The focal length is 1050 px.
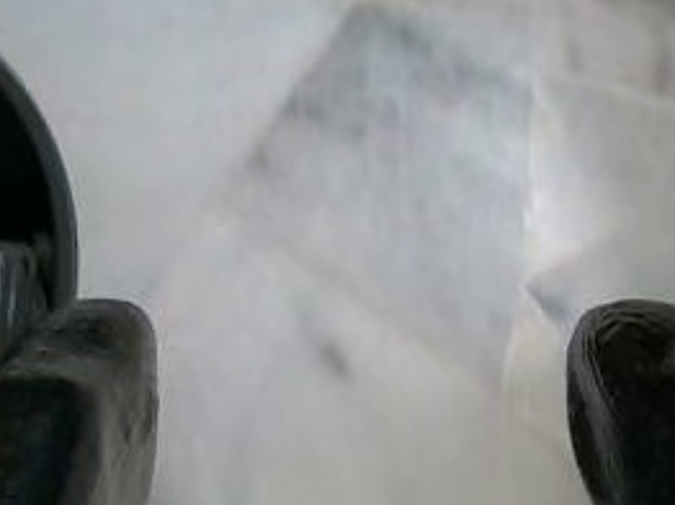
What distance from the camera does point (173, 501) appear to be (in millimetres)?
676

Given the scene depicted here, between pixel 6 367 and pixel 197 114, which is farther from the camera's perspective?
pixel 197 114

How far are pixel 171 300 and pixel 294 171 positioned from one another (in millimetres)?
129

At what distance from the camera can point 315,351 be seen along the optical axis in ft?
2.37

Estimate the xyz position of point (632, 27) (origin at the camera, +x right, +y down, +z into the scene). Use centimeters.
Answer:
(21.6, -16.7, 83.1)

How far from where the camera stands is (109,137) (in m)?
0.74

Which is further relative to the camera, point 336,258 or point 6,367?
point 336,258

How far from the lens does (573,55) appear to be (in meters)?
0.82

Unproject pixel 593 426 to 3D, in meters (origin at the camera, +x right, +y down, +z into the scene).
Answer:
(0.022, 0.015, 0.096)

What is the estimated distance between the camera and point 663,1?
842mm

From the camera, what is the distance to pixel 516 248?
2.512 feet

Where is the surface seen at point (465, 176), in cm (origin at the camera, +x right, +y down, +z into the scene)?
(8.8, -5.4, 77.5)

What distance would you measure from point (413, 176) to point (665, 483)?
692 mm

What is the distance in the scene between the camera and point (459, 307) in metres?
0.75

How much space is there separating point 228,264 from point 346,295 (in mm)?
85

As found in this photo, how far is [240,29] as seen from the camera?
0.78 m

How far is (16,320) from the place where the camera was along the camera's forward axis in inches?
24.18

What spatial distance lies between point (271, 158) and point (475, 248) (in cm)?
15.8

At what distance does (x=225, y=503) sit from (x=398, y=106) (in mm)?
312

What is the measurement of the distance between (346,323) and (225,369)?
0.09 m
